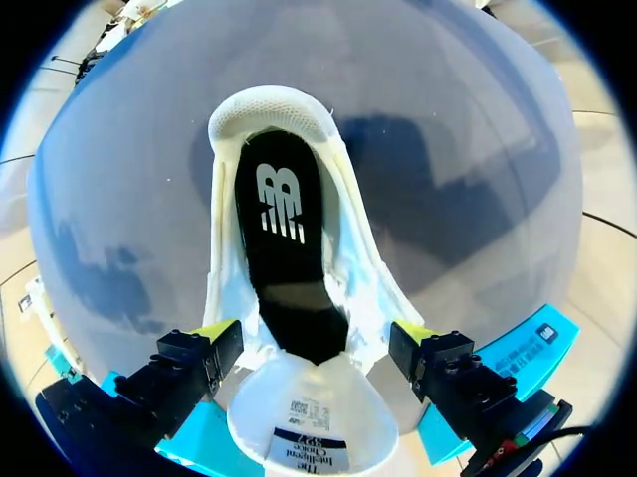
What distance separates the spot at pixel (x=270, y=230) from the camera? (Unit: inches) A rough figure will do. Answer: I'd say 6 inches.
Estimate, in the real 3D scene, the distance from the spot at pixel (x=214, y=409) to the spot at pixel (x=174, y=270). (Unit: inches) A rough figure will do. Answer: Looks like 11 inches.
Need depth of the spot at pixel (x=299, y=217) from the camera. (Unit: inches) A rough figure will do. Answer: Roughly 6 inches.
